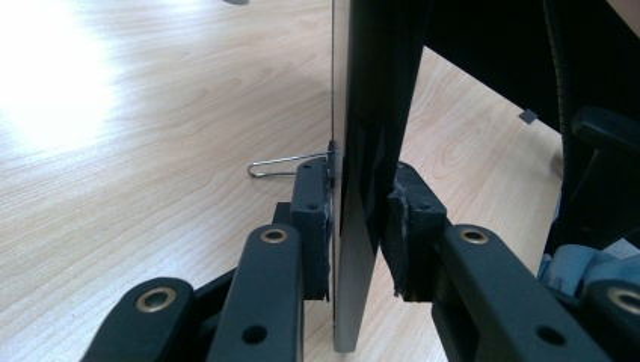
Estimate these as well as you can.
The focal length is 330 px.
From the camera's point of view, is the board at (355, 249) more than 17 cm away? Answer yes or no.
no

What is the depth value of the point at (248, 130), in centimetres?
30.7 cm, roughly.

distance from camera to the point at (272, 270), in centimetres?
Somewhere near 6.4 cm.

please estimate depth for the point at (287, 248)
In centimetres, please.
The depth is 7.1 cm.

Tell me the distance from the viewpoint to the point at (109, 198). In centimetres, please.
I'd estimate 22.3 cm.

